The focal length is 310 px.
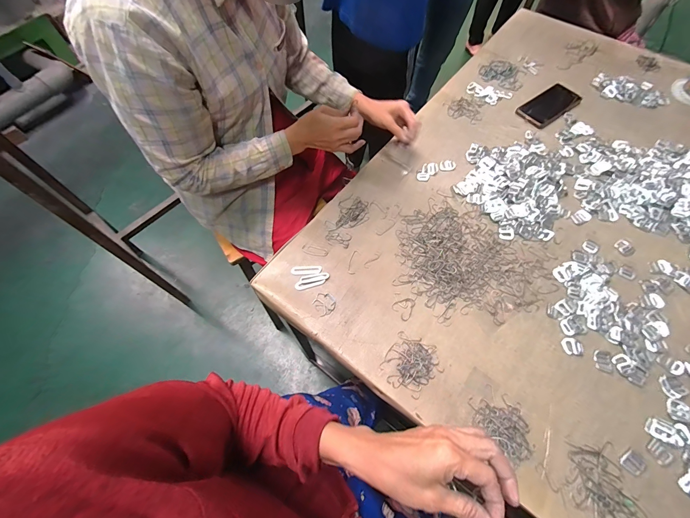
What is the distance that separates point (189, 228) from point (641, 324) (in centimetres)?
165.5

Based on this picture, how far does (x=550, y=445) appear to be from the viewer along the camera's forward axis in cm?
45.1

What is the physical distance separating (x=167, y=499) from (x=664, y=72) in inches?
53.81

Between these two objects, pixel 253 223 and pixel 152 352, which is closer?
pixel 253 223

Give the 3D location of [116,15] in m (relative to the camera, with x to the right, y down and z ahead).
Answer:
(-0.262, -0.279, 0.354)

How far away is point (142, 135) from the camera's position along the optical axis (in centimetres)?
47.2

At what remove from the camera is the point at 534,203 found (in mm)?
628

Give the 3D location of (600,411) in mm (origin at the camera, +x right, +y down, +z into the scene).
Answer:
(386, 231, 467)

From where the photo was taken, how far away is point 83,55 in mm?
409

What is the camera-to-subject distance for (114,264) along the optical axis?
1513 millimetres

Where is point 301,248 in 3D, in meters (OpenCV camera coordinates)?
(-0.084, -0.020, 0.596)

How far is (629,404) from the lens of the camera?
0.475 metres

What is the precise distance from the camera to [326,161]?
2.677 ft

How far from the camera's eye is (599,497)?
42.0 cm

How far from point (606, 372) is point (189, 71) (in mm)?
783

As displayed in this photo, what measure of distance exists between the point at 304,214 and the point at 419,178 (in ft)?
0.923

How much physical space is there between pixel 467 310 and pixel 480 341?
5.5cm

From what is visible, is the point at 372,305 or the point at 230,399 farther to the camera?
the point at 372,305

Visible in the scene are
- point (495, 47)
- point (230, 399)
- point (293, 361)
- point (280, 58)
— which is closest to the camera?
point (230, 399)

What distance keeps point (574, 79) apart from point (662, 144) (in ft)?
0.925

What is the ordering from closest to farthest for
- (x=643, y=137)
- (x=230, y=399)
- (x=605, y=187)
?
1. (x=230, y=399)
2. (x=605, y=187)
3. (x=643, y=137)

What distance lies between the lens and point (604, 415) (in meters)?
0.466

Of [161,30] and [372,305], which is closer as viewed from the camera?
[161,30]
